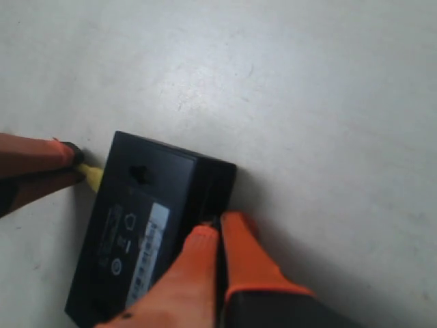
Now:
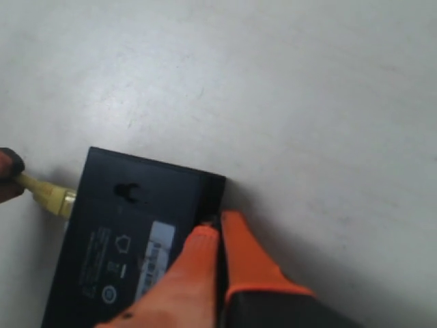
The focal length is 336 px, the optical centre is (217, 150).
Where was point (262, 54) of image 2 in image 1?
[320, 22]
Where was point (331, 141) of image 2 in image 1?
[401, 122]
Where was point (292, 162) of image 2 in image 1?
[351, 146]
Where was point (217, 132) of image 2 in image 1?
[266, 113]
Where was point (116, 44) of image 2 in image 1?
[169, 25]
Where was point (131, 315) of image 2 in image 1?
on the gripper
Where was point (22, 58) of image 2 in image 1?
[88, 45]
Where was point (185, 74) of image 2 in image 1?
[235, 52]
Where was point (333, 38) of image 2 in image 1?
out of view
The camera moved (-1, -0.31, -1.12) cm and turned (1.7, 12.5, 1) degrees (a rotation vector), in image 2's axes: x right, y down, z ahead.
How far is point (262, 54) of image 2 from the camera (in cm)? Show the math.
Same point in image 1: (320, 22)
Lens distortion: small
Corrected for the turn = (320, 22) rotated by (-1.7, -12.5, -1) degrees = (241, 37)
Parallax in x = 241 - 262 = -21 px
Pixels from centre = 241 - 217 = 24 px
Depth = (focal length · move right - pixels from centre · move ahead) / parallax = (336 · (-1) - 24 · (-1.12)) / (-21) = (-336 - (-26.88)) / (-21) = -309.12 / (-21) = 14.7 cm
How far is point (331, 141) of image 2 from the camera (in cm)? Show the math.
Same point in image 1: (401, 122)
Lens distortion: small
Corrected for the turn = (401, 122) rotated by (-1.7, -12.5, -1) degrees = (314, 132)
Parallax in x = 314 - 331 = -17 px
Pixels from centre = 314 - 217 = 97 px
Depth = (focal length · move right - pixels from centre · move ahead) / parallax = (336 · (-1) - 97 · (-1.12)) / (-17) = (-336 - (-108.64)) / (-17) = -227.36 / (-17) = 13.4 cm
